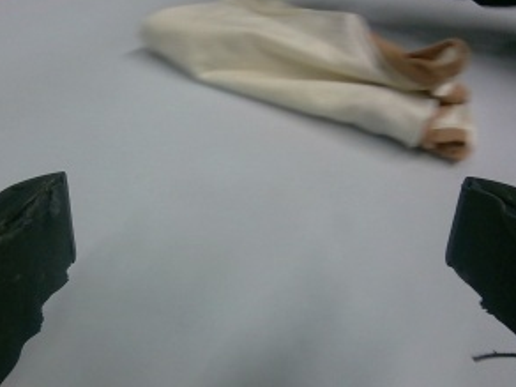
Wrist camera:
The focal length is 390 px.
* **range to the cloth (centimeters):** 27
* **true length of the cloth (centimeters):** 23
